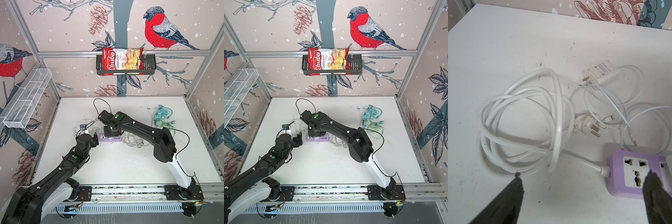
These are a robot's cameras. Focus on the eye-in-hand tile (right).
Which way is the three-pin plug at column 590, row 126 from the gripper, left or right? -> right
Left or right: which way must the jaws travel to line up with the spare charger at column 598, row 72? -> right
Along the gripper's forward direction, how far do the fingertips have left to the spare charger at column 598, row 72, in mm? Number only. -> 214
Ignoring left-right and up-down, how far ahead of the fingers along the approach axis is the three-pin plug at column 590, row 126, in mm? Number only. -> 123
